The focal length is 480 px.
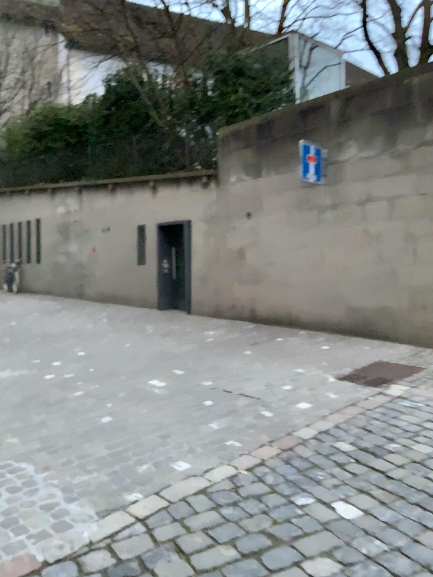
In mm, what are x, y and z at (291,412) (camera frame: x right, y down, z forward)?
(587, 1016, 3740)

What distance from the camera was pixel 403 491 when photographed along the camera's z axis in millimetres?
2531

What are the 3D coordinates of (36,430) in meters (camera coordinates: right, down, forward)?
(-1.31, 1.09, 3.51)

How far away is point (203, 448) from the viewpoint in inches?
122

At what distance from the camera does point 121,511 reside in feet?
7.87

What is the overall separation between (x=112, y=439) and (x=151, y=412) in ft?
1.81

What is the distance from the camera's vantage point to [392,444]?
123 inches

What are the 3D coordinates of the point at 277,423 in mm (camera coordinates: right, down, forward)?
(454, 1039, 3520)

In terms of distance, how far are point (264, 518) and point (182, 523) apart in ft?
1.29

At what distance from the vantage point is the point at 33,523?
2318mm

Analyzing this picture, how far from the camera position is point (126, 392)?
172 inches

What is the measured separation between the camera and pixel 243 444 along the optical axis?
10.4 ft

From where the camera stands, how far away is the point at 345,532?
86.5 inches

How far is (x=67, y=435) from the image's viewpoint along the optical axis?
134 inches

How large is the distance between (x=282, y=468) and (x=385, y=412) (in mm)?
1246
